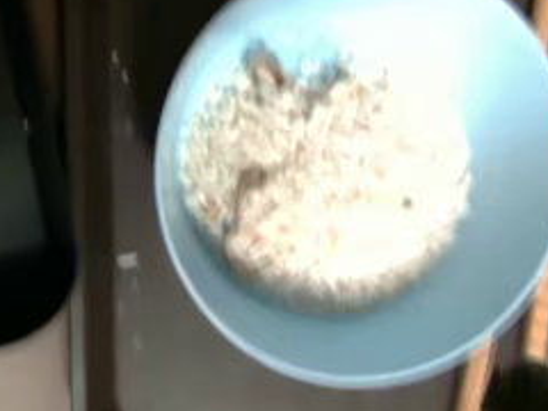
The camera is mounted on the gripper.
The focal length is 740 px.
Operator: Checking: how far is the blue bowl at (366, 163) from my camera right now? Not visible? Then just say "can't see it".
Robot: 0.247 m.
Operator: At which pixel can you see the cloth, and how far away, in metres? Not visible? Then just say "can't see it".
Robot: can't see it
